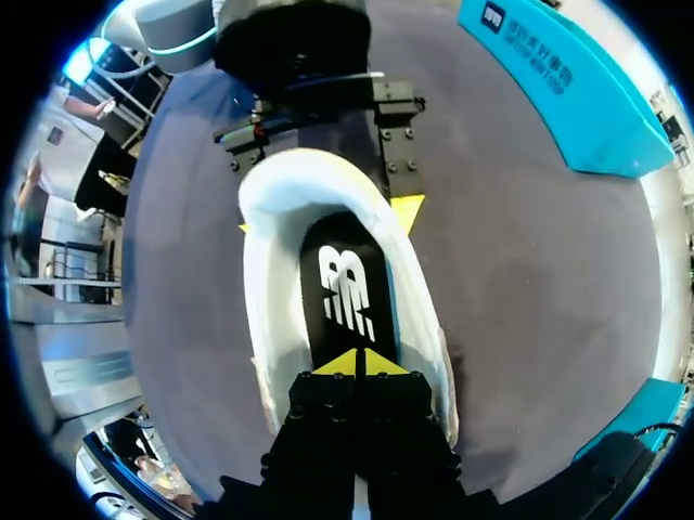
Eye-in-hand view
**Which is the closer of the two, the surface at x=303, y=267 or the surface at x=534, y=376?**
surface at x=303, y=267

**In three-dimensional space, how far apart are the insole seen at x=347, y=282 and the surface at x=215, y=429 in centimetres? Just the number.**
24.6

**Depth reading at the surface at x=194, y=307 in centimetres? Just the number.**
18.6

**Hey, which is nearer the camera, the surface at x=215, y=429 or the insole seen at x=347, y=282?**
insole seen at x=347, y=282

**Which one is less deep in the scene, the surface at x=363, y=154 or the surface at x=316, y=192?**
surface at x=316, y=192

